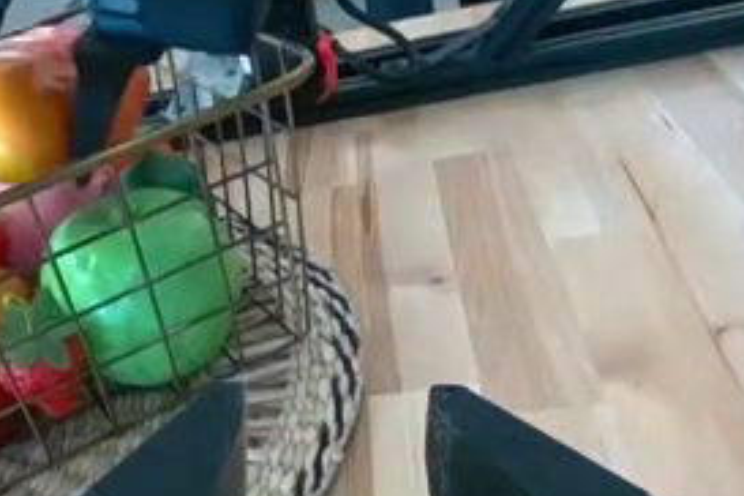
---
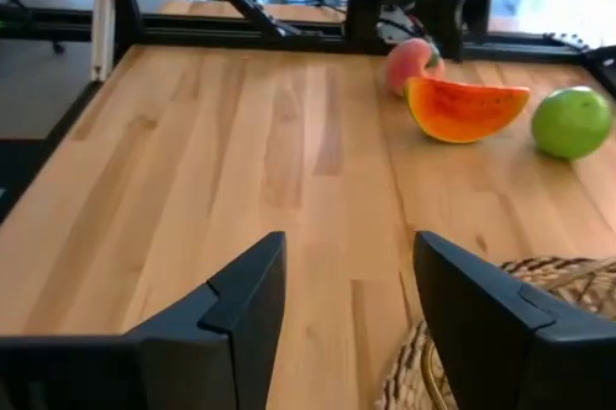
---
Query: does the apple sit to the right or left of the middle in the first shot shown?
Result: left
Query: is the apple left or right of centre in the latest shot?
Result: right
